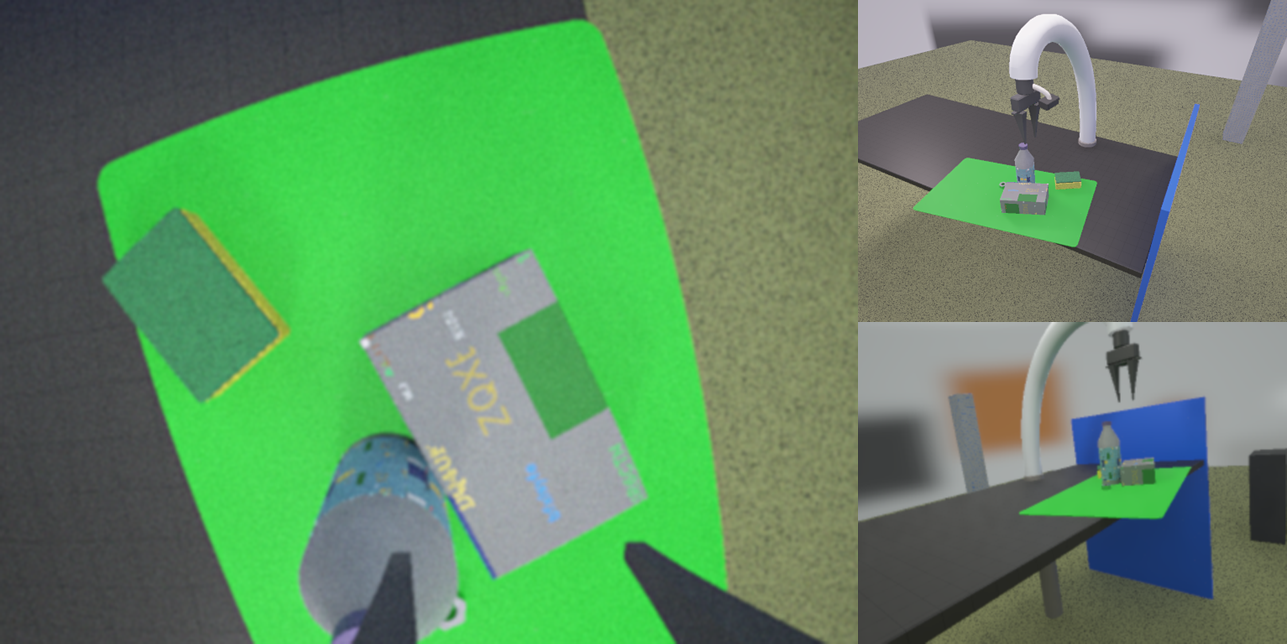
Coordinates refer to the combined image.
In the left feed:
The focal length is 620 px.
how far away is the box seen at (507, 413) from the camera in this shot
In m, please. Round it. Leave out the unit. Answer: 0.33
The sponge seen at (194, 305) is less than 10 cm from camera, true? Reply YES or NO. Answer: NO
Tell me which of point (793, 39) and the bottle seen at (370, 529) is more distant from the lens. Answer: point (793, 39)
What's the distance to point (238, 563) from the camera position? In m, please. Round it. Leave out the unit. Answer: 0.39
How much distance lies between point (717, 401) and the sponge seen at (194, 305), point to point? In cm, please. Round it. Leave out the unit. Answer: 103
